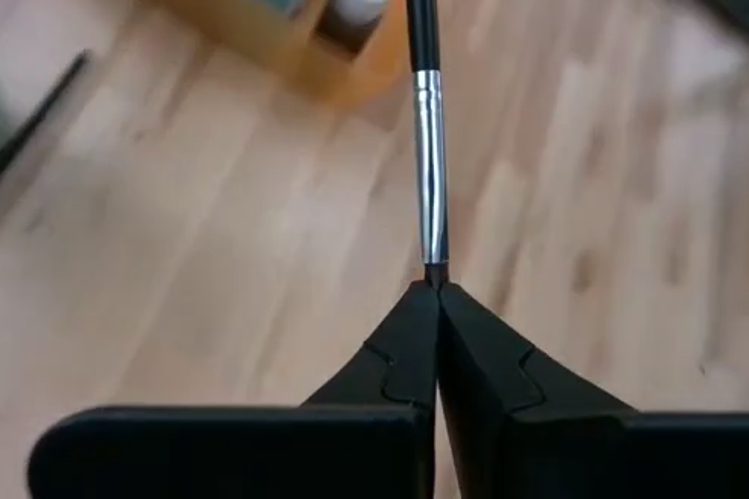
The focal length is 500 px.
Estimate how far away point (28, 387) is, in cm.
24.5
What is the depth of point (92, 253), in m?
0.270
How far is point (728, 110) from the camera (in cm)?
56.5
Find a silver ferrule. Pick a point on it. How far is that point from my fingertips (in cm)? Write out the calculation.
Where the fingertips would meet: at (436, 316), depth ≈ 11.0 cm
Silver ferrule: at (430, 128), depth ≈ 10.6 cm
Ahead = object depth - fingertip depth = 10.6 - 11.0 = -0.4 cm
Right of the fingertips ≈ -0.2 cm
Down from the fingertips ≈ -4.1 cm
Straight-line distance = √(ahead² + right² + down²) = √((-0.4)² + (-0.2)² + (-4.1)²) = 4.1 cm
